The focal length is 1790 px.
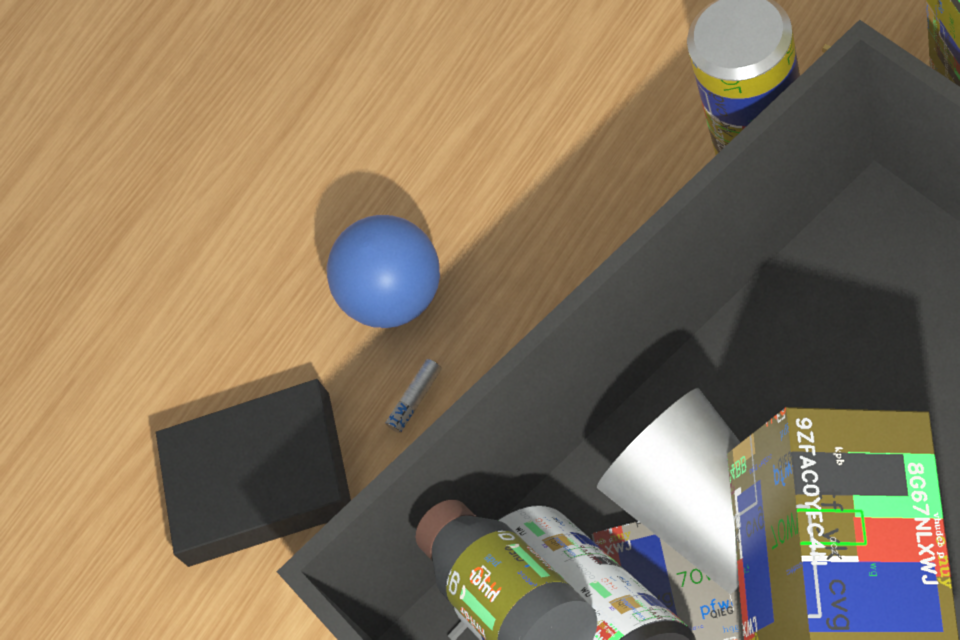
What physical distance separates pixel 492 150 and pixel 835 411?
0.347 metres

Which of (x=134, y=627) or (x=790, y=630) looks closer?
(x=790, y=630)

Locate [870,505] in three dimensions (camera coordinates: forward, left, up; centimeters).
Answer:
(77.8, -17.0, -8.1)

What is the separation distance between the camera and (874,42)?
89.5 centimetres

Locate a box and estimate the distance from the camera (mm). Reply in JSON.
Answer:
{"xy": [252, 473], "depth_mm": 987}

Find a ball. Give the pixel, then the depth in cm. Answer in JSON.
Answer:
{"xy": [383, 271], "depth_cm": 98.0}

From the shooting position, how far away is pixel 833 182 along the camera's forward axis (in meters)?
0.980

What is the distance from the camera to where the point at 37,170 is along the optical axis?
3.780 feet

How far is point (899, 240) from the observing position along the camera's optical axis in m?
0.972

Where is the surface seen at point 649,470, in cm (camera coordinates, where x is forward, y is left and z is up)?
(85.2, -8.1, -7.2)

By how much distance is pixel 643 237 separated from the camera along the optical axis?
0.878 meters

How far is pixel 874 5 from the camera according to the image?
3.436ft

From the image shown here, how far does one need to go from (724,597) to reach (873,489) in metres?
0.135

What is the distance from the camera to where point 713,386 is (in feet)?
3.155

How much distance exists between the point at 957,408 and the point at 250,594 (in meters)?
0.391

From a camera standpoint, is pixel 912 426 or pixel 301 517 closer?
pixel 912 426

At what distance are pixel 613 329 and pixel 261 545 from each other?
23.8 centimetres

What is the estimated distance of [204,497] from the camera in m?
0.988

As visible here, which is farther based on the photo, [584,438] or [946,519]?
[584,438]
